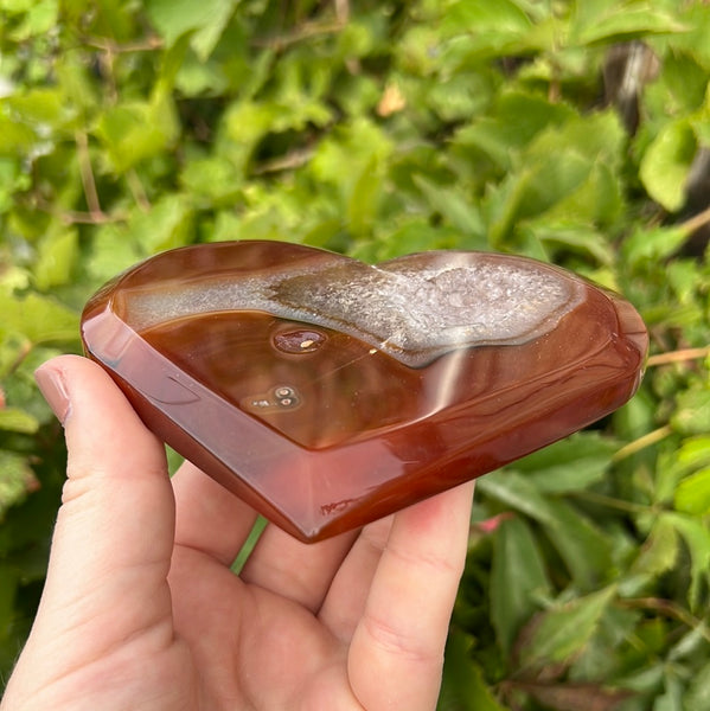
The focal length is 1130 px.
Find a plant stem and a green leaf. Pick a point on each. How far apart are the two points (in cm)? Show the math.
Plant stem: pixel (643, 442), depth ~ 37.1 cm
Green leaf: pixel (515, 580), depth ~ 36.3 cm
Difference in the image plane ~ 6.2 cm
Depth difference = 37.1 - 36.3 = 0.8 cm
Total distance = sqrt(difference in the image plane**2 + depth difference**2) = sqrt(6.2**2 + 0.8**2) = 6.3 cm
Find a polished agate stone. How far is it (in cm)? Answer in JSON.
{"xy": [357, 370], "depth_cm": 26.4}
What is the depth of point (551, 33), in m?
0.381
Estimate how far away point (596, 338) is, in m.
0.271
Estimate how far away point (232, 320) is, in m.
0.274
